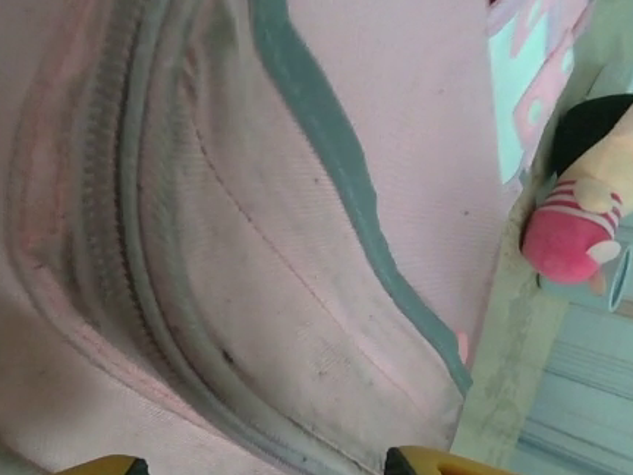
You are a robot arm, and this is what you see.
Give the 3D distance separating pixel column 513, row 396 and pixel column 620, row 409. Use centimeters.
19.9

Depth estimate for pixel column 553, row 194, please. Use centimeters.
56.2

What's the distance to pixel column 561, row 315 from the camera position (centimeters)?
80.3

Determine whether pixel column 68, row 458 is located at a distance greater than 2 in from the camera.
Yes

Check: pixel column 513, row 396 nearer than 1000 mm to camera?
Yes

